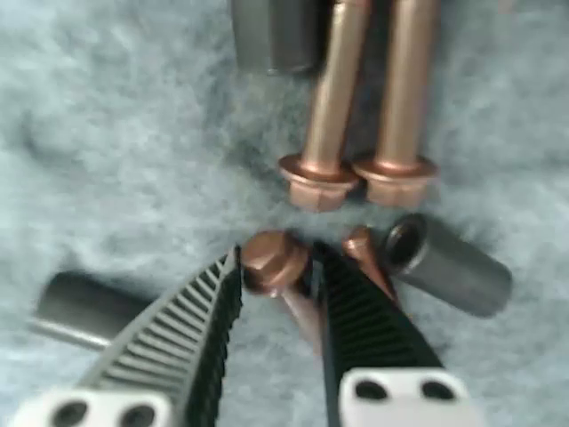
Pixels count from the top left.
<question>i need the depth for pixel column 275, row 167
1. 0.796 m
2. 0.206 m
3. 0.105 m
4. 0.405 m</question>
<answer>3</answer>
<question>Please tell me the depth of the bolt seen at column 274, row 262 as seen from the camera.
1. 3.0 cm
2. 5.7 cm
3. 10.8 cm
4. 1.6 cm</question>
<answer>3</answer>
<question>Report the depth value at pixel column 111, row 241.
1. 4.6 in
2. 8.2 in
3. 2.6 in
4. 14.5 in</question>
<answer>1</answer>
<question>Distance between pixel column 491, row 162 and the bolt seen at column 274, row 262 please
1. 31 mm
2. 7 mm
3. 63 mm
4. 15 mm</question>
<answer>3</answer>
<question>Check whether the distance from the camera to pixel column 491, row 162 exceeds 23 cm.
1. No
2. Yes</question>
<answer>1</answer>
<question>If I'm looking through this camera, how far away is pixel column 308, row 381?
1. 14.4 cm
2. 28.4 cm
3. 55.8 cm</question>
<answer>1</answer>
